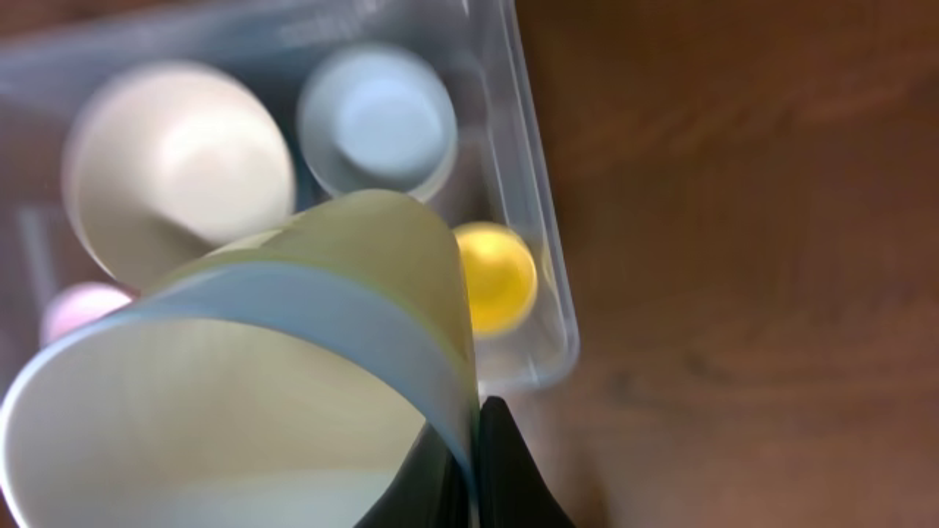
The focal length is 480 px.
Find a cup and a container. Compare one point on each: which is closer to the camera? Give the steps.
Cup: at (178, 170), depth ≈ 39.7 cm
Container: at (258, 38), depth ≈ 32.4 cm
Comparison: 32.4 < 39.7
Closer to the camera: container
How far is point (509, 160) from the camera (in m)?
0.43
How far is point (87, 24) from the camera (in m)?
0.45
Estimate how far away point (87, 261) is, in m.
0.38
